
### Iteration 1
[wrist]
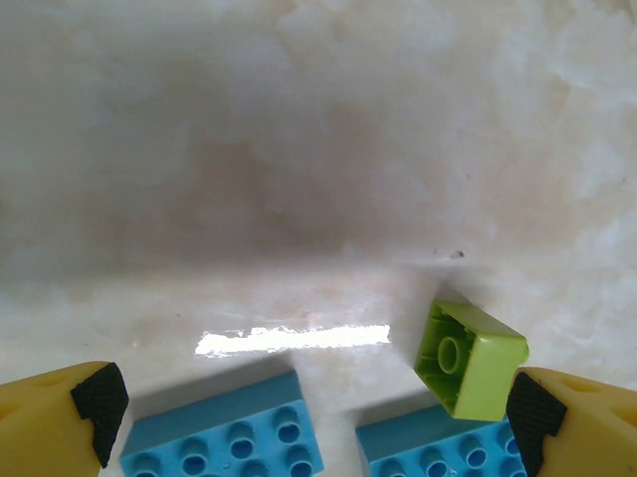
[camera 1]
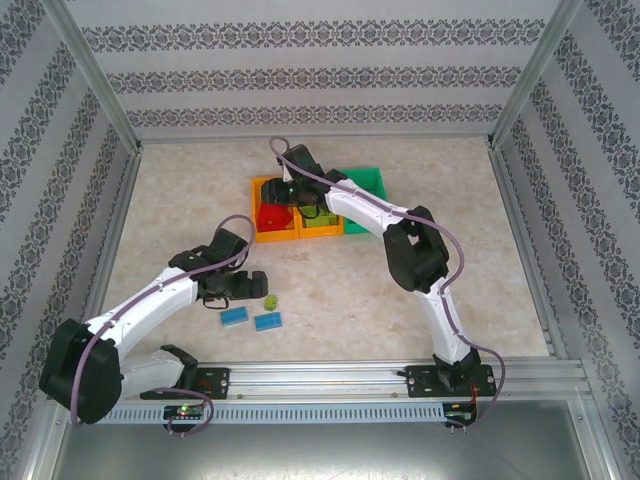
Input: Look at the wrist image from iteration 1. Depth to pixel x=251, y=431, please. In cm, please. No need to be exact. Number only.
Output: 13

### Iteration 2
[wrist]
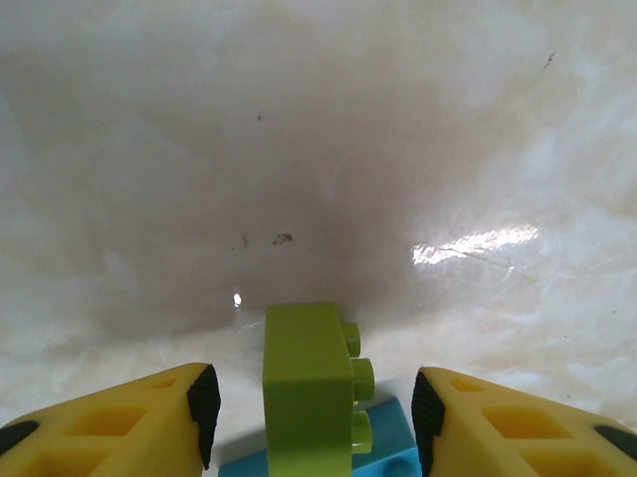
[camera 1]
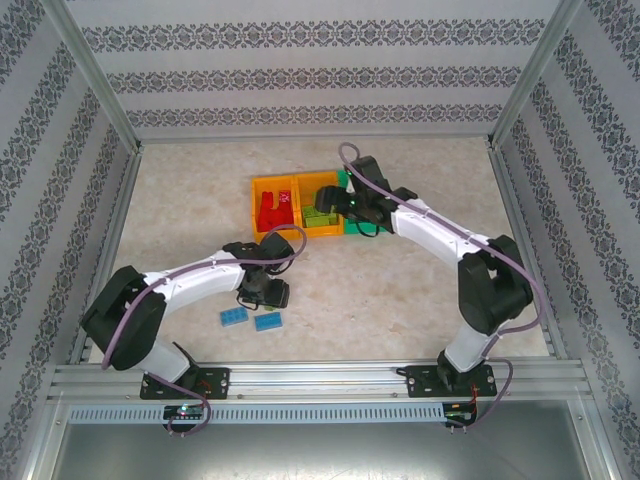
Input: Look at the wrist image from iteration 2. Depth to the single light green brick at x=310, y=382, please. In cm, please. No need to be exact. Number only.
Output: 8
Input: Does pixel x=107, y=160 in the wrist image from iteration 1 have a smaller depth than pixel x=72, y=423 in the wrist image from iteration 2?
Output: no
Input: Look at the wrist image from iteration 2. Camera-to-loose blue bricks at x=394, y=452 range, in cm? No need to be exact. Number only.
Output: 11
